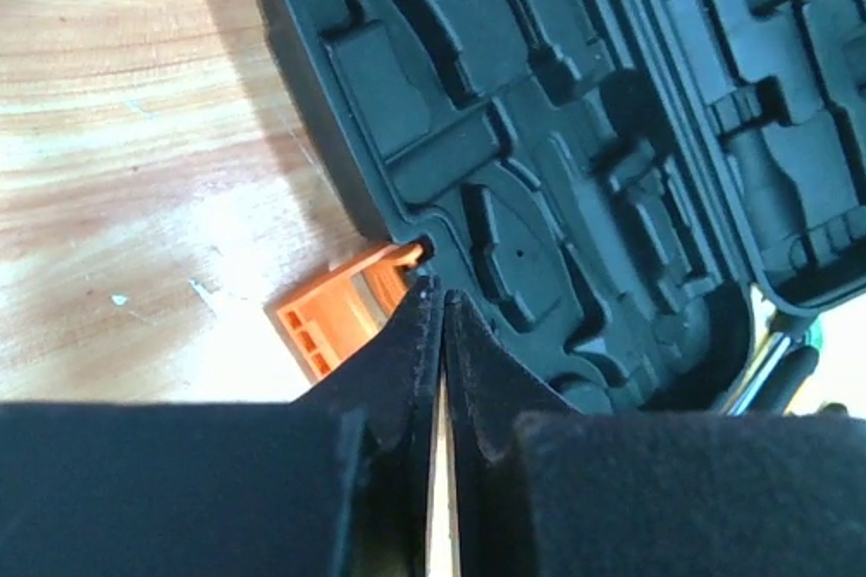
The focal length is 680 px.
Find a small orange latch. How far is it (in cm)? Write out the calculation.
Position in the image: (333, 316)
Edges: (294, 343), (421, 258)
Apparent size = √((421 − 294)² + (343 − 258)²) = 153 px
Physical size ≈ 4.9 cm
Distance from the camera = focal length × physical size / apparent size = 680 × 4.9 / 153 = 21.8 cm
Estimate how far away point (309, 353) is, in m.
0.214
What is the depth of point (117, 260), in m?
0.191
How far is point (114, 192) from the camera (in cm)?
19.1
